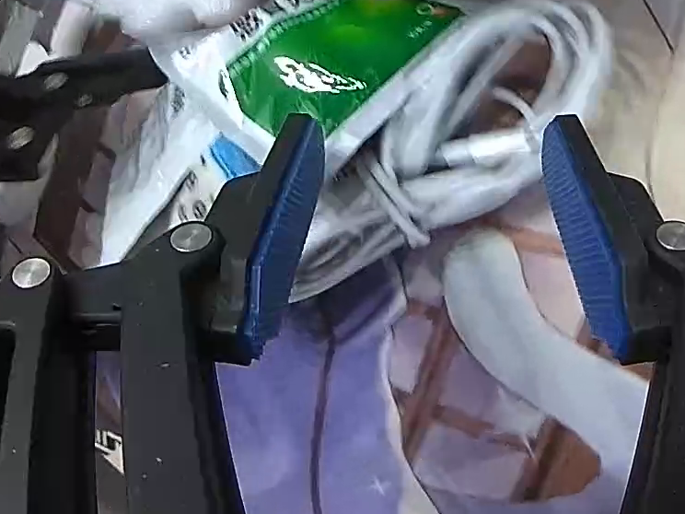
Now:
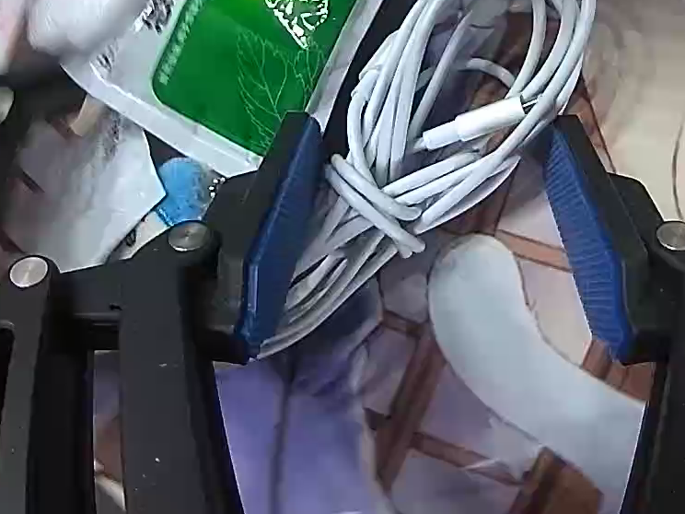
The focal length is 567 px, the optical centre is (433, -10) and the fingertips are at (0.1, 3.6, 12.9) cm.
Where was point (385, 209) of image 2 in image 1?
[402, 206]
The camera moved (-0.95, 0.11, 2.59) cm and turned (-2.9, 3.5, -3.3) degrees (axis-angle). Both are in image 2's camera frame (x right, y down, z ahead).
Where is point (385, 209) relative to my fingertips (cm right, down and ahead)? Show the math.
Same point in image 1: (402, 206)
Lens distortion: small
Without the rotation = (402, 206) rotated by (2.9, -3.5, 3.3) degrees = (357, 172)
Disparity in y = 172 − 209 = -37 px
Pixels from centre = 172 − (-10) = 182 px
Depth = (focal length × move down − pixels from centre × move ahead) ÷ disparity = (567 × 0.11 − 182 × 2.59) ÷ (-37) = (62.37 − 471.38) ÷ (-37) = -409.01 ÷ (-37) = 11.1 cm
Right of the camera ≈ -1.0 cm
Down from the camera ≈ 4.5 cm
Offset = (right, down, depth) − fingertips = (-1.0, 4.5, 11.1) − (0.1, 3.6, 12.9) = (-1.1, 0.9, -1.8) cm
Between the fingers? yes
